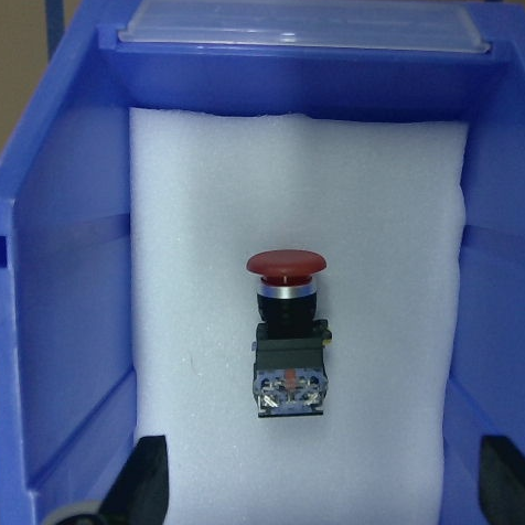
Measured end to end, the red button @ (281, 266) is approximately 1.5 inches.
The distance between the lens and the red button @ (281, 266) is 9.5 inches.
